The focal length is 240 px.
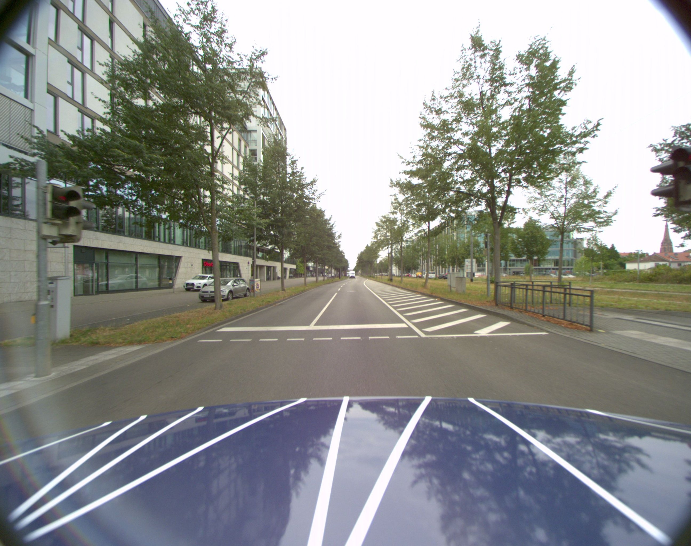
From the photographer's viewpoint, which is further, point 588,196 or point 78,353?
point 588,196

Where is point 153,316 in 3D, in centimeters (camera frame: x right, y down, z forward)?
(-821, 175, 1033)

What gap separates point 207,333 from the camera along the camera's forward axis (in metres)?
7.18

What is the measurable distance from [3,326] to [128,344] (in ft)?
23.2

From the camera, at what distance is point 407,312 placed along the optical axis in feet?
31.8

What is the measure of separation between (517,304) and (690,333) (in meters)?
3.94

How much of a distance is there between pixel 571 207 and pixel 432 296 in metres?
14.9

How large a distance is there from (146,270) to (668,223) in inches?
1858

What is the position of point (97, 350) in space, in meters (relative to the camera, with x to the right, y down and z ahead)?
(-5.94, 1.77, 5.78)

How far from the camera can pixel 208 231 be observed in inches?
398

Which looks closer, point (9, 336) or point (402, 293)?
point (9, 336)

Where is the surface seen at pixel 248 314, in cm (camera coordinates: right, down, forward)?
(-413, 162, 1021)

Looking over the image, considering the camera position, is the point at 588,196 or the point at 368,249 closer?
the point at 588,196

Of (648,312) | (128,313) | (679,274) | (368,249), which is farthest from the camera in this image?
(368,249)

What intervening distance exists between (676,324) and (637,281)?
133ft

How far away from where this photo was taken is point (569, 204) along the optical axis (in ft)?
67.1

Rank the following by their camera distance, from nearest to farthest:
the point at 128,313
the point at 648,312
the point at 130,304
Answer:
the point at 648,312, the point at 128,313, the point at 130,304

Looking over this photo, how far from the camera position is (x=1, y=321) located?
30.5 feet

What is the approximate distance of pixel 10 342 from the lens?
6.82 metres

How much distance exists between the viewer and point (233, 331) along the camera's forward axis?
296 inches

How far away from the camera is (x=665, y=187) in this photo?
503 inches

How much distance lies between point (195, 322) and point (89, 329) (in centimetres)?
339

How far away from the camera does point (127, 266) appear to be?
20.9 m
